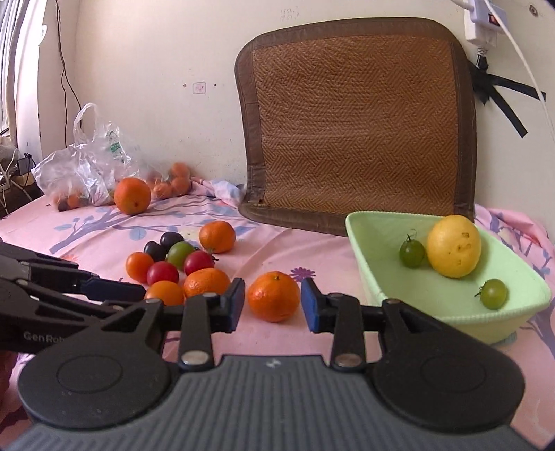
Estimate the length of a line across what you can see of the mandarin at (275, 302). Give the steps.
Physical size ≈ 4.0 cm
Opposite edges: (265, 273), (282, 322)
Apparent size = √((282 − 265)² + (322 − 273)²) = 52 px
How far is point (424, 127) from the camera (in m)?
0.313
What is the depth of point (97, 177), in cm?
44.7
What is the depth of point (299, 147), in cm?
41.0
